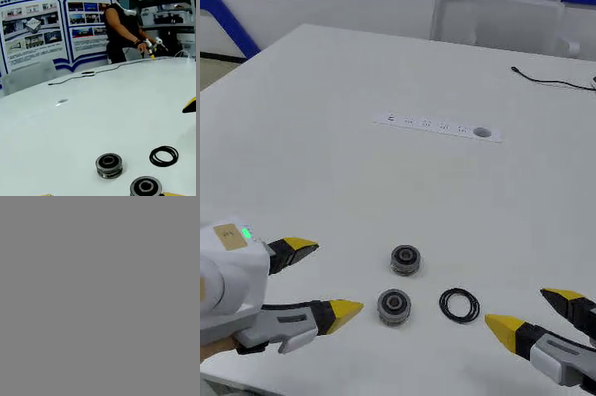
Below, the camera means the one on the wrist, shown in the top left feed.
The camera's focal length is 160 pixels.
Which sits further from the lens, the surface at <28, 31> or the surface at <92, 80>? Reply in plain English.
Checking the surface at <92, 80> against the surface at <28, 31>, the farther from the camera turns out to be the surface at <28, 31>.
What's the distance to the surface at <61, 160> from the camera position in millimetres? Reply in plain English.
The camera sees the surface at <61, 160> at a depth of 270 millimeters.
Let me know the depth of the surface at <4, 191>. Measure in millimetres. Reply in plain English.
In this image, the depth of the surface at <4, 191> is roughly 201 millimeters.
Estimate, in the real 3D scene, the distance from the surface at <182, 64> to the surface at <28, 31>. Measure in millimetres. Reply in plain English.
A straight line from the surface at <182, 64> to the surface at <28, 31> would be 1953 millimeters long.
